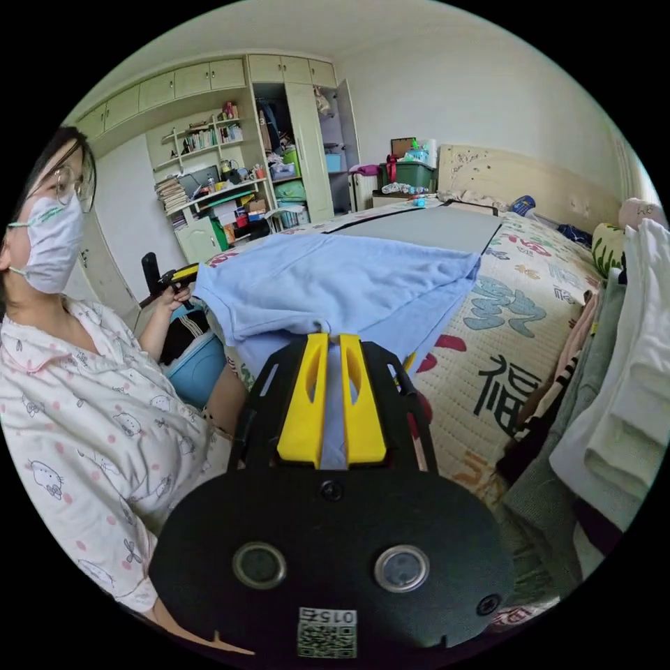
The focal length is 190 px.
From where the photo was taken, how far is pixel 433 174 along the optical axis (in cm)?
179.2

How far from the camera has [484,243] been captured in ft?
1.452

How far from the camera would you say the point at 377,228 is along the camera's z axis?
1.834ft

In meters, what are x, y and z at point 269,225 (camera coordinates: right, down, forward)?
(-0.884, -1.501, 2.247)

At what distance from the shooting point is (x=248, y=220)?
2498mm

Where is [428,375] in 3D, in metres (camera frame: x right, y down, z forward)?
(0.091, 0.036, 0.179)

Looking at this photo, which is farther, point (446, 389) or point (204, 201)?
point (204, 201)

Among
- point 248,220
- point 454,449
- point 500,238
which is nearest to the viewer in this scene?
point 454,449

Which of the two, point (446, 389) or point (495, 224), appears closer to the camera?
point (446, 389)

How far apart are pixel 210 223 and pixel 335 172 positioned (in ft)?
7.062

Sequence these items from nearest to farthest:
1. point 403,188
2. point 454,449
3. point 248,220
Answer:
point 454,449
point 403,188
point 248,220

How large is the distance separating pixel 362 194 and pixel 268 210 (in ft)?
4.460

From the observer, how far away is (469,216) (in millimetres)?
809

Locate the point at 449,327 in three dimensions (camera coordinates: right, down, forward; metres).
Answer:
(0.145, -0.015, 0.225)

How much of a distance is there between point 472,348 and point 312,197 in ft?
10.845

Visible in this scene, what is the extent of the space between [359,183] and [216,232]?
2094 millimetres

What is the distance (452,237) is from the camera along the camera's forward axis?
18.25 inches

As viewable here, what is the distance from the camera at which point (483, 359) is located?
18.0 cm

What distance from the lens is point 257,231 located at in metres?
2.516

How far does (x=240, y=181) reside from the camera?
203.8 centimetres

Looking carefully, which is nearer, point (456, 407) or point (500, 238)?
point (456, 407)

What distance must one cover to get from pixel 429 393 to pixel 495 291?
258 millimetres

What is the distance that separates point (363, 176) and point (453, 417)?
301.0cm
